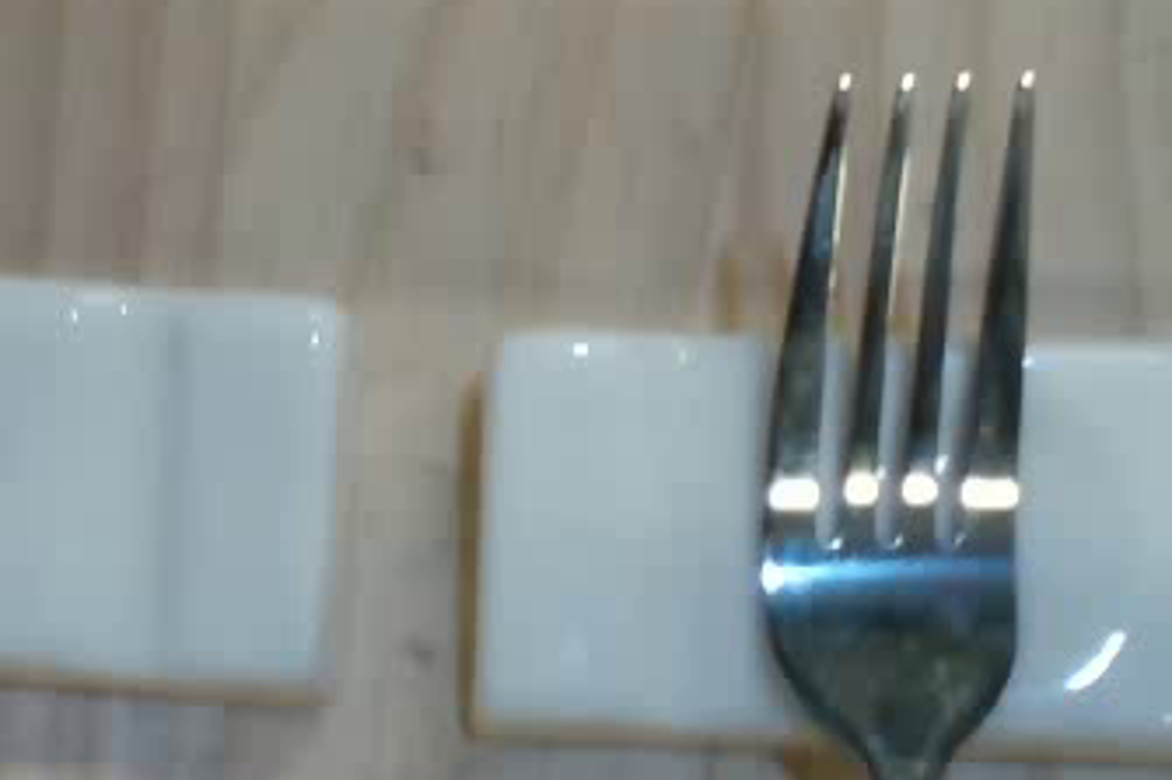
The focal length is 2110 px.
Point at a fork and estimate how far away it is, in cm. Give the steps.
Location: (886, 543)
Edge pixels: (784, 677), (1000, 684)
Apparent size = √((1000 − 784)² + (684 − 677)²) = 216 px
Real size ≈ 2.2 cm
Distance = focal length × real size ÷ apparent size = 2110 × 2.2 ÷ 216 = 21.5 cm
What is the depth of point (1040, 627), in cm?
22.2
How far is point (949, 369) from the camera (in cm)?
21.9
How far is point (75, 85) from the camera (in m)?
0.257
